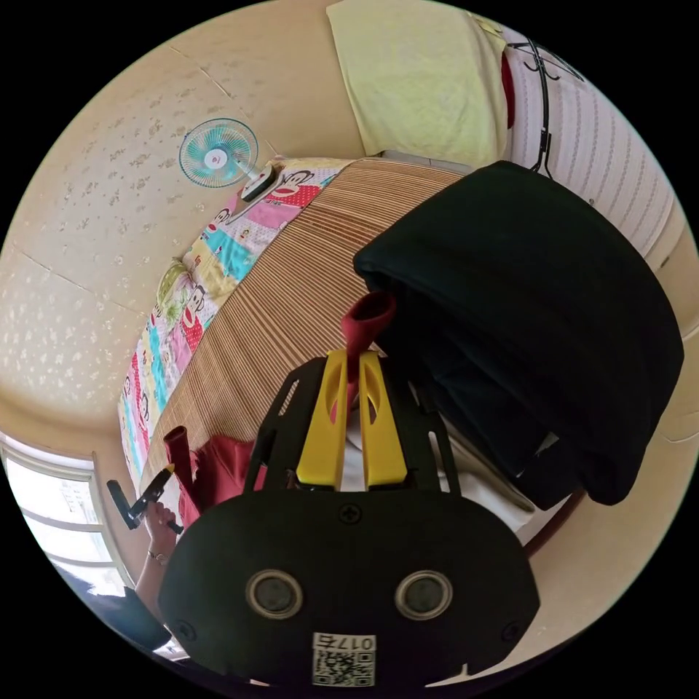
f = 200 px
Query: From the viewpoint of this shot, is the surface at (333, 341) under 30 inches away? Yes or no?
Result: Yes
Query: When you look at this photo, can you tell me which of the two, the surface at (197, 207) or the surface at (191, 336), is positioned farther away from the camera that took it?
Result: The surface at (197, 207)
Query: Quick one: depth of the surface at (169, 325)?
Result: Roughly 28.6 inches
